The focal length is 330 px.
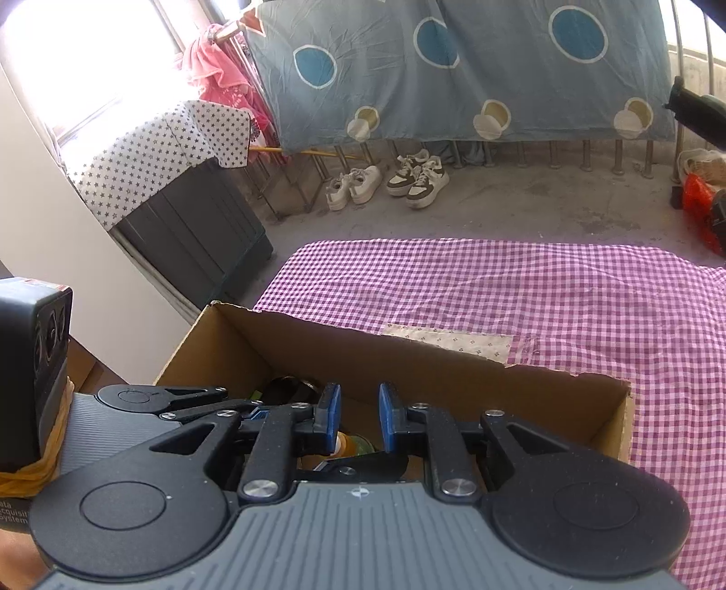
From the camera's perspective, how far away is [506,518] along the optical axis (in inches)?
1.92

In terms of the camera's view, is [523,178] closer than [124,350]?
No

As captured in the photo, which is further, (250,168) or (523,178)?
(250,168)

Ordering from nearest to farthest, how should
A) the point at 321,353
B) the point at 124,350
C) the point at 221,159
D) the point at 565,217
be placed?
the point at 321,353 < the point at 124,350 < the point at 565,217 < the point at 221,159

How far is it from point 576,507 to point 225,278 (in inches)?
48.93

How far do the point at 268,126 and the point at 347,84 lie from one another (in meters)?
0.507

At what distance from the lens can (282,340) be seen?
0.839ft

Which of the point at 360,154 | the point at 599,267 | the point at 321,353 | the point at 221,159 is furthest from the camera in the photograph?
the point at 360,154

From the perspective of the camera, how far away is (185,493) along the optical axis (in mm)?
52

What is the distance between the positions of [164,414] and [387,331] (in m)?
0.220

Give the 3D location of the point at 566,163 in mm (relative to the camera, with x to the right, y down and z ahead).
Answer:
(814, -589, 1078)

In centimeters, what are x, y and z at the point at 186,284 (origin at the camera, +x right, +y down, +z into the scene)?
(-58.4, -9.0, 103.0)

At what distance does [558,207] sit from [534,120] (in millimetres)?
341

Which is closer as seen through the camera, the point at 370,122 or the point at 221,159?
the point at 221,159

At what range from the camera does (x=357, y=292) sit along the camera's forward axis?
0.381 m

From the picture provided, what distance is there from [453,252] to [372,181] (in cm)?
113.3

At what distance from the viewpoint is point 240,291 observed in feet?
4.033

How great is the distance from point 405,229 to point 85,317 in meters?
1.050

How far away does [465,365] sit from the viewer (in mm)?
153

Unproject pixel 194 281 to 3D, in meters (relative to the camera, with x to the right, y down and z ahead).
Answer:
(-0.566, -0.102, 1.053)

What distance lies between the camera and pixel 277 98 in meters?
1.300

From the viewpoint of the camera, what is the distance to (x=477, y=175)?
1229mm

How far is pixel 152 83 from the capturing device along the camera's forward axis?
1166 mm
